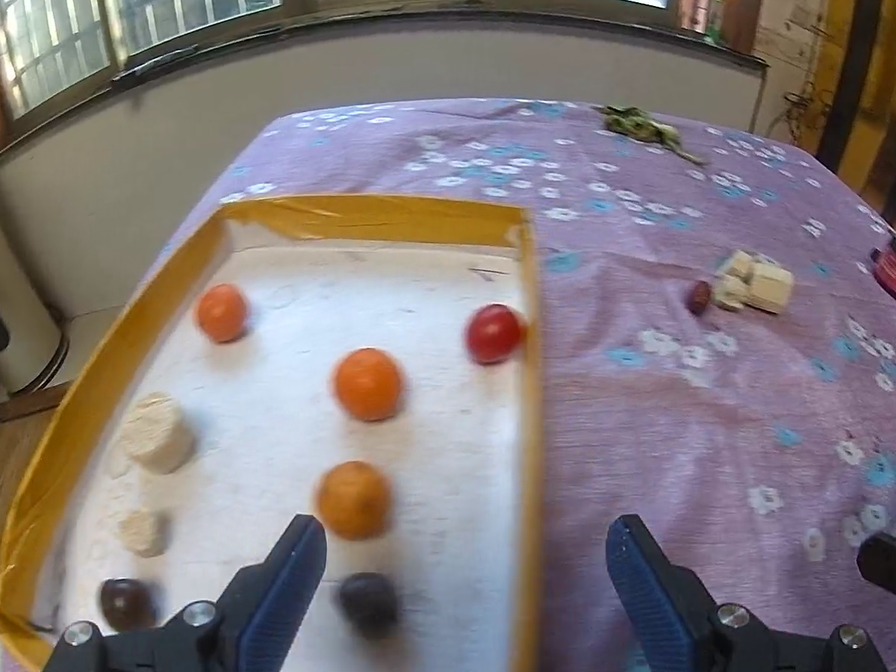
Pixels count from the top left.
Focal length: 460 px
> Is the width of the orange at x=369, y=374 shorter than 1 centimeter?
No.
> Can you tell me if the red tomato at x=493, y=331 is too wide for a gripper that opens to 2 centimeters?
Yes.
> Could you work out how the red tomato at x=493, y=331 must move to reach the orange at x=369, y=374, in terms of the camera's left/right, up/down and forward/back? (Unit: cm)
5.8 centimeters to the left, 2.3 centimeters down, 2.6 centimeters back.
